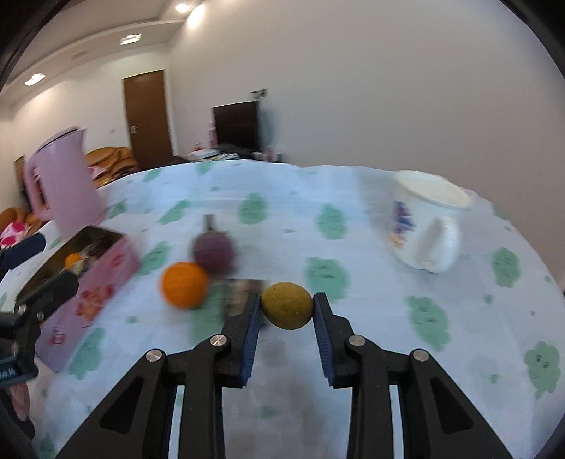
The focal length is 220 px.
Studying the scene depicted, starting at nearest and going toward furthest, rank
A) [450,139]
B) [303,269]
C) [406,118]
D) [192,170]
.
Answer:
[303,269]
[192,170]
[450,139]
[406,118]

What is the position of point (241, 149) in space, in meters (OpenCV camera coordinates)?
(-0.402, -0.853, 1.805)

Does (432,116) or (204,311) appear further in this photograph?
(432,116)

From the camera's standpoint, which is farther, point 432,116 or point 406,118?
point 406,118

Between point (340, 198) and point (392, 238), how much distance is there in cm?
10.5

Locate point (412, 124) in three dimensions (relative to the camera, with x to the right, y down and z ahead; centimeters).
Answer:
(65.2, -60.9, 84.6)

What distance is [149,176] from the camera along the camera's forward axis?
15.07 inches

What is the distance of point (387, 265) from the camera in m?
0.237

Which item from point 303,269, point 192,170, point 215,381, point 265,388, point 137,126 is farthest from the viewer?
point 137,126

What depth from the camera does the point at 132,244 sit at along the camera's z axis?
0.276 meters

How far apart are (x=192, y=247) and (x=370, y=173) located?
0.287 m

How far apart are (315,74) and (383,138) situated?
628mm

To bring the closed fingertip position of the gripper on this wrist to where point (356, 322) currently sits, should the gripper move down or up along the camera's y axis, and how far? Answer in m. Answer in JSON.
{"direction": "down", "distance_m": 0.034}

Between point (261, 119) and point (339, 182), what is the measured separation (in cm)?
165.1

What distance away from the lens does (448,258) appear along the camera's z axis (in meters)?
0.168

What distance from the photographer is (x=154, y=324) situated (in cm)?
17.1

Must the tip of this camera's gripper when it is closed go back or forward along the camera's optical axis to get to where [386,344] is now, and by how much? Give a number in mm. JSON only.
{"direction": "forward", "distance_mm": 26}

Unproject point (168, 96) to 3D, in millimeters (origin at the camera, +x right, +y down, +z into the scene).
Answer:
(-2244, -2836, 3010)

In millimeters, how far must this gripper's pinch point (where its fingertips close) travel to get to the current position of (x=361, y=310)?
94

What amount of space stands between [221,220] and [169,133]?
4.378 meters

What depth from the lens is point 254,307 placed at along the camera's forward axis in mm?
105

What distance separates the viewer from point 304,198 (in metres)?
0.326

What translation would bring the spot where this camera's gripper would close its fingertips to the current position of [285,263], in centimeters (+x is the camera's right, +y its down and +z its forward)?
(-0.1, -1.4, 11.3)

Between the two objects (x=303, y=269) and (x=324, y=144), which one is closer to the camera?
(x=303, y=269)

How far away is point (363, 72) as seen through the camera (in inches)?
34.47

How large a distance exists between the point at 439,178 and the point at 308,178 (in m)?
0.201

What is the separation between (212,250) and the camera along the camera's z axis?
0.668ft
